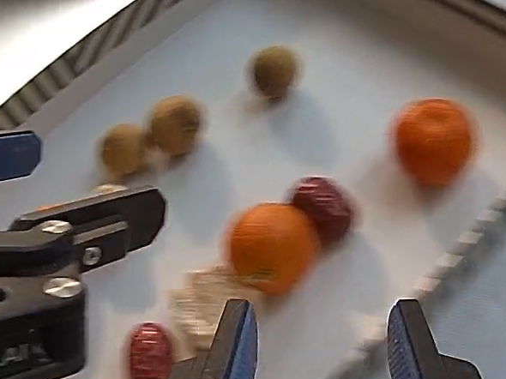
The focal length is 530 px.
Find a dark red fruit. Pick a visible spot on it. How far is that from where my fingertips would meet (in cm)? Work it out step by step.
Where the fingertips would meet: pixel (317, 329), depth: about 12.9 cm
Dark red fruit: pixel (320, 199), depth: about 19.7 cm
Ahead = object depth - fingertip depth = 19.7 - 12.9 = 6.8 cm
Right of the fingertips: about 0.2 cm
Down from the fingertips: about -3.1 cm
Distance = sqrt(ahead^2 + right^2 + down^2) = sqrt(6.8^2 + 0.2^2 + (-3.1)^2) = 7.5 cm
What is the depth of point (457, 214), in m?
0.202
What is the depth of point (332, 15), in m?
0.281
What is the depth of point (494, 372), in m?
0.167
